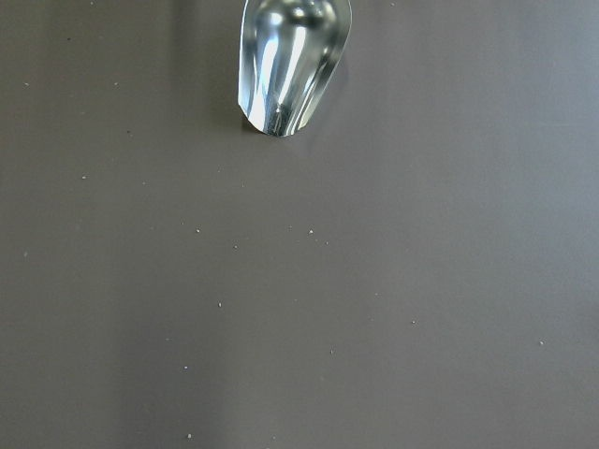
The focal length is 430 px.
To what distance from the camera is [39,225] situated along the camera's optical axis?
1.283 feet

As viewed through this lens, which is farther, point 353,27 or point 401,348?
point 353,27

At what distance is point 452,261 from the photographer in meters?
0.392

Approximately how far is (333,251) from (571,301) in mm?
218

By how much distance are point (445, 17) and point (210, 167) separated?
27.8 centimetres

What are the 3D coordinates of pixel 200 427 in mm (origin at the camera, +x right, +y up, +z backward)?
(-84, -173, -364)

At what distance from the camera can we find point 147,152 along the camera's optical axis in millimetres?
405

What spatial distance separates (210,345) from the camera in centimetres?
37.5

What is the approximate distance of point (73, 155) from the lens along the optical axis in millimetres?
403

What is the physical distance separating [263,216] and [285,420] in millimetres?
177

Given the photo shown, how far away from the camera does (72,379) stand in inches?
14.52

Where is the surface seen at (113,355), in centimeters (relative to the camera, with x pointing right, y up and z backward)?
(-16.1, -11.5, -37.3)

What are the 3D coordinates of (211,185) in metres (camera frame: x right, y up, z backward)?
(-0.083, 0.035, -0.400)

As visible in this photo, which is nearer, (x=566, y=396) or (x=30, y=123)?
(x=566, y=396)

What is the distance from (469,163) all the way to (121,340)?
0.354 metres

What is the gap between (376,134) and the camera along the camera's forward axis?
411 mm

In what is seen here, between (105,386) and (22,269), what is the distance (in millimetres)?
128

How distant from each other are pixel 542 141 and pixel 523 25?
123 mm

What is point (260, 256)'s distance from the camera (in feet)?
1.278

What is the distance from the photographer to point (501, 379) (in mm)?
375
